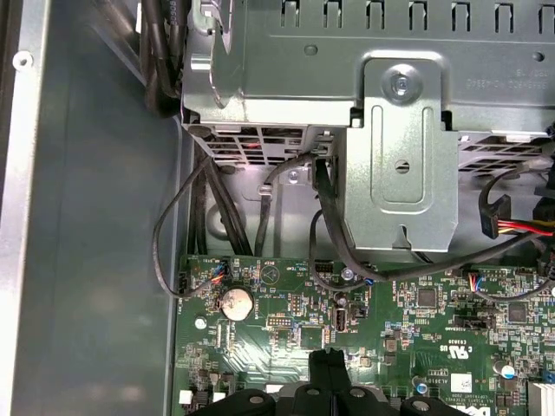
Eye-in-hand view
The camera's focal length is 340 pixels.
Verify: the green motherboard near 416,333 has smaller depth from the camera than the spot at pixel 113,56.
no
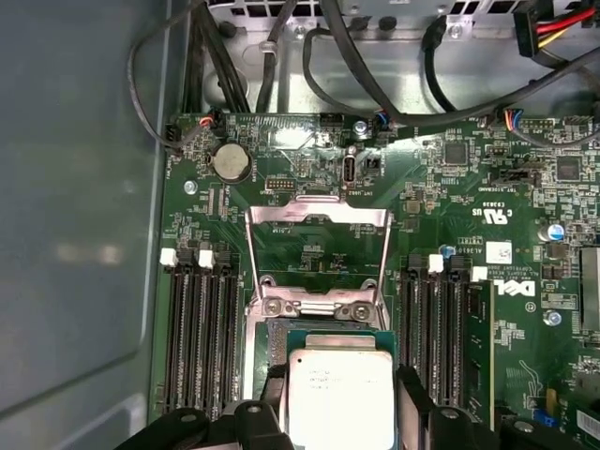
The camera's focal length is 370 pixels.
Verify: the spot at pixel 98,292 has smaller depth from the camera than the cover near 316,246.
yes
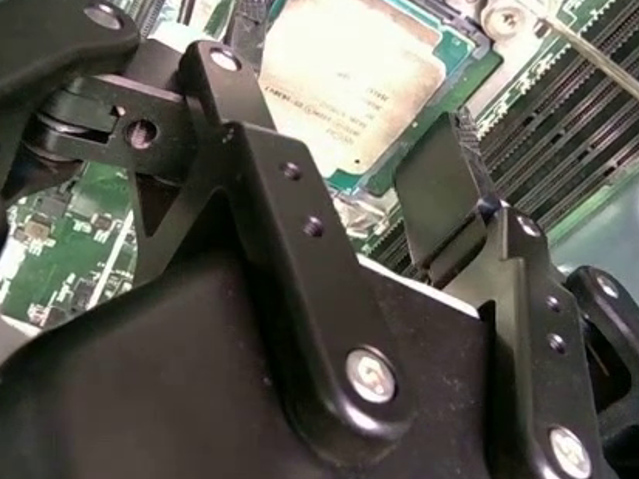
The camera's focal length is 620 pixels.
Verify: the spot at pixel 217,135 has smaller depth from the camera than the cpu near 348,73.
yes
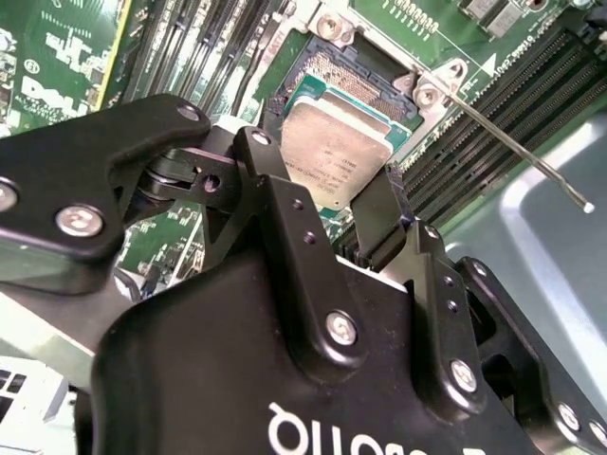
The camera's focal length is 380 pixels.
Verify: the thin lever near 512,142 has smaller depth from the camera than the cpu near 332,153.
yes
